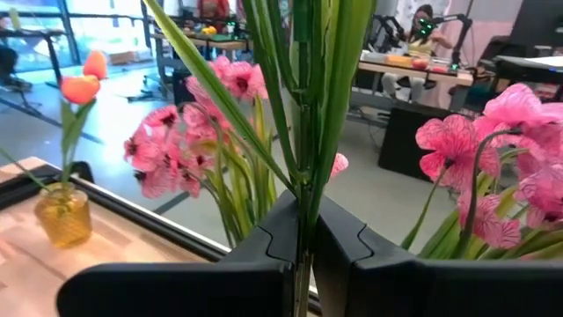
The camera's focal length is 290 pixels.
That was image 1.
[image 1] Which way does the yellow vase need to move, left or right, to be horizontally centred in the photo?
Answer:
right
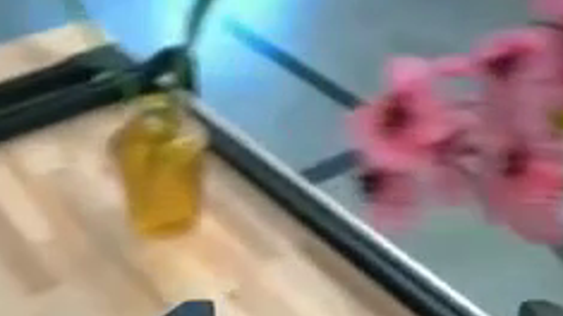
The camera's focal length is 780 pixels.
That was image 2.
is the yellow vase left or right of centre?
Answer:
left
